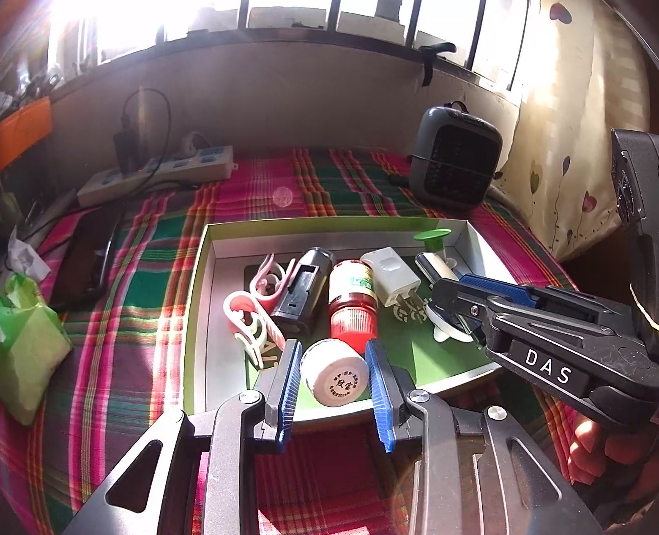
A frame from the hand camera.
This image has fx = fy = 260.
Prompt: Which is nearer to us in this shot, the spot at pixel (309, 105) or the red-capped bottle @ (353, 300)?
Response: The red-capped bottle @ (353, 300).

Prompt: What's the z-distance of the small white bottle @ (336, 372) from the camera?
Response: About 0.098 m.

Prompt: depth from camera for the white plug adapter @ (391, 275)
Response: About 0.184 m.

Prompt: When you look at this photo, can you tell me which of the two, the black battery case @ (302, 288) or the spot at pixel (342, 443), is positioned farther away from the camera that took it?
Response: The black battery case @ (302, 288).

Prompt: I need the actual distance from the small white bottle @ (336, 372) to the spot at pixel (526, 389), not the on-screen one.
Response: About 0.167 m.

